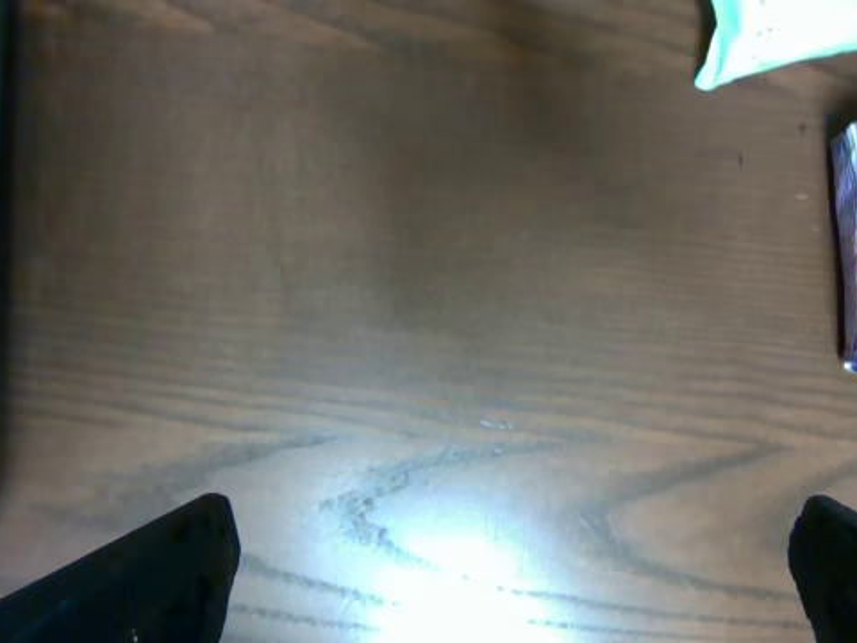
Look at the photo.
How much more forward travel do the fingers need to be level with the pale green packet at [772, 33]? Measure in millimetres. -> 254 millimetres.
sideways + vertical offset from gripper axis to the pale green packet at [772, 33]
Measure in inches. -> Right by 5.2 inches; up by 3.0 inches.
